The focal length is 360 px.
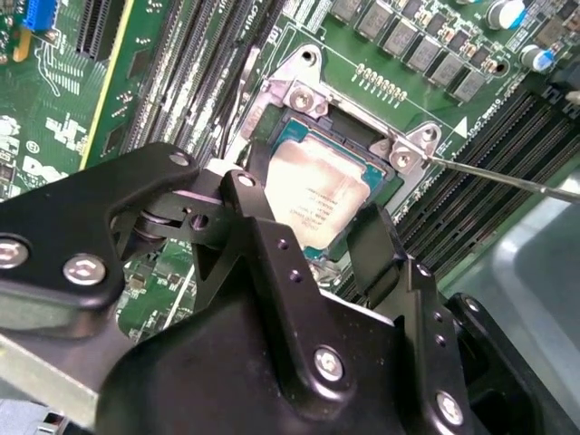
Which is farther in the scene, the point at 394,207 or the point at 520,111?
the point at 394,207

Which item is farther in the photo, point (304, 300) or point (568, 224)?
point (568, 224)

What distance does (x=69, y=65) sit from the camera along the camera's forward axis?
0.433 ft

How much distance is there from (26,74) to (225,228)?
10.2 cm

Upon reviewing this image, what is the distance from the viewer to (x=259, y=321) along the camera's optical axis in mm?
71

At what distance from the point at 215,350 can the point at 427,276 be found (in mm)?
77

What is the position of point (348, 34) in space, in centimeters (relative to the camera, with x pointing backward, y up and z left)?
(-12.4, 6.3, -2.1)

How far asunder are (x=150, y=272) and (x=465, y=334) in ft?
0.481

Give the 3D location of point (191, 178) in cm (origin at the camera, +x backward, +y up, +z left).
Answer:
(-10.6, 1.1, 2.9)

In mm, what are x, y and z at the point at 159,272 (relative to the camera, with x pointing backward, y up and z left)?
(-185, -29, 67)

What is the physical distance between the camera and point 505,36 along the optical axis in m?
0.123

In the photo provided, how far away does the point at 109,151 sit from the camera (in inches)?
5.16

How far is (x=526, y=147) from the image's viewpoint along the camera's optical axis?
0.142 metres

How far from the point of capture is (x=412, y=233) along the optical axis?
0.543 ft

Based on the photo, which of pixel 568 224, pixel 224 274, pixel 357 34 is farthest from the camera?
pixel 568 224

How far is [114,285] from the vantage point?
0.202 feet

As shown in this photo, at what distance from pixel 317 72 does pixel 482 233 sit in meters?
0.105

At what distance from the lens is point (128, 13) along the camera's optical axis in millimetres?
93

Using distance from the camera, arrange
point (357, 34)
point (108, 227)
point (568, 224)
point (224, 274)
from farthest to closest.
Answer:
point (568, 224) → point (357, 34) → point (224, 274) → point (108, 227)

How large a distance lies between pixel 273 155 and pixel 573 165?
0.124m

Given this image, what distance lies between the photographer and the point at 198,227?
0.106 metres

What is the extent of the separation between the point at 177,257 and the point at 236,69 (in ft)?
0.318

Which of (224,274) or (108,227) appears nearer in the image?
(108,227)
